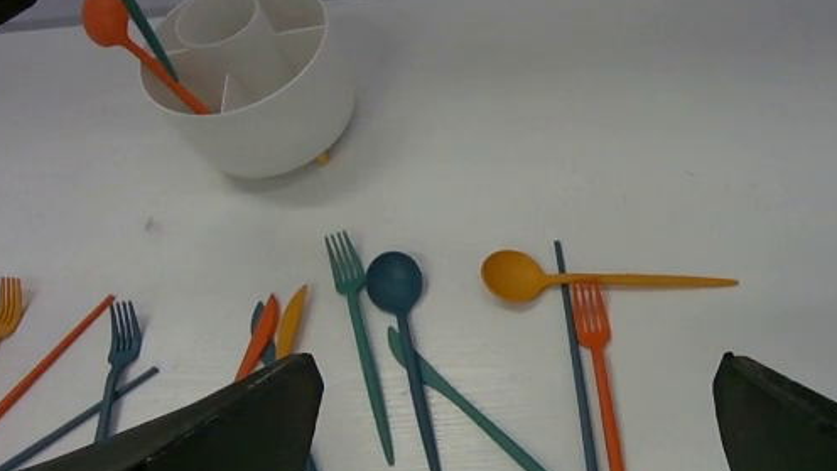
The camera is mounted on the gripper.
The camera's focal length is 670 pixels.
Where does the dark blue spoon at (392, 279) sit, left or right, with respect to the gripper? left
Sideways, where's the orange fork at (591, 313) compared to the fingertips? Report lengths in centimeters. 5.2 cm to the right
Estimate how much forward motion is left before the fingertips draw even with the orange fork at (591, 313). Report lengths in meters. 0.198 m
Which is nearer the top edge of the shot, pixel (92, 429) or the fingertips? the fingertips
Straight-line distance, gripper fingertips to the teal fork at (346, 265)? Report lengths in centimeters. 37.3 cm
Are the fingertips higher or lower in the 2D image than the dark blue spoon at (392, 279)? lower
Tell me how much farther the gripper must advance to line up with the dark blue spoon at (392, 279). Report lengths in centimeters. 22.7 cm
